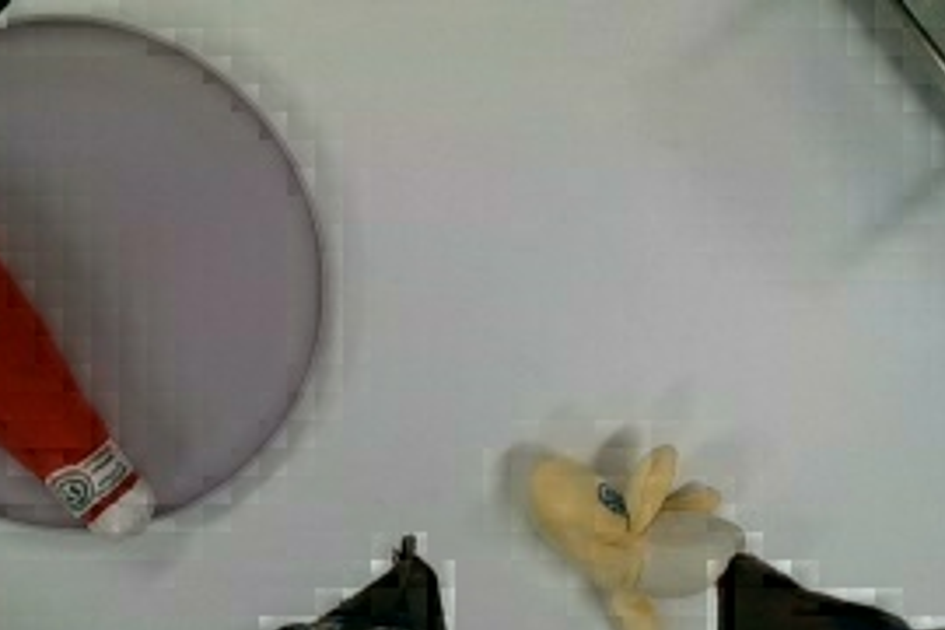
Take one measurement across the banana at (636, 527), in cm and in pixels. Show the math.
Physical size: about 7.3 cm
Edge pixels: (576, 573), (693, 484)
Apparent size = sqrt((693 - 576)^2 + (573 - 484)^2) = 147 px
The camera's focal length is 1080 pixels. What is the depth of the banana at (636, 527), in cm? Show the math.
Distance = focal length * physical size / apparent size = 1080 * 7.3 / 147 = 53.6 cm
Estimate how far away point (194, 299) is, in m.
0.52
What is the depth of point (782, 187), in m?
0.54
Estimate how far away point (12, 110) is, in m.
0.51
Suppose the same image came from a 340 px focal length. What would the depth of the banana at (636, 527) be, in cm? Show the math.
Distance = focal length * physical size / apparent size = 340 * 7.3 / 147 = 16.9 cm
